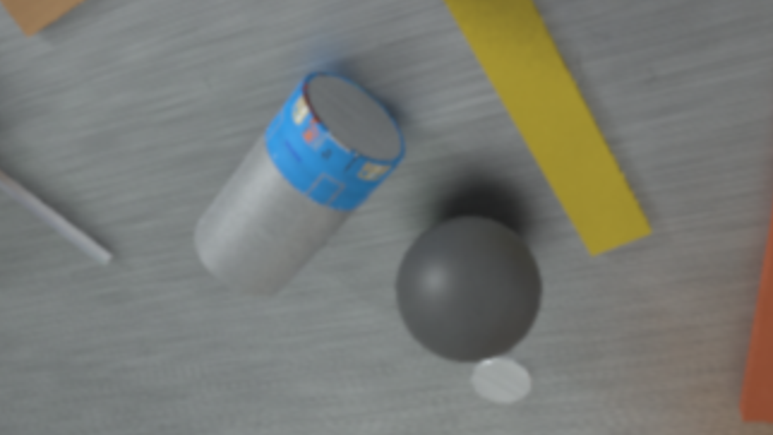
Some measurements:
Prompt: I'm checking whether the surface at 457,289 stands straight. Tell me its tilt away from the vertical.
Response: 53 deg

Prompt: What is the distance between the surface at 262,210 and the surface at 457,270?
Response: 5.4 cm

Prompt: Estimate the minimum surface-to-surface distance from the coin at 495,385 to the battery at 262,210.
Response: 7.2 cm

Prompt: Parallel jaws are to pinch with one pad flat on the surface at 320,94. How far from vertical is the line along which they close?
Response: 89 deg

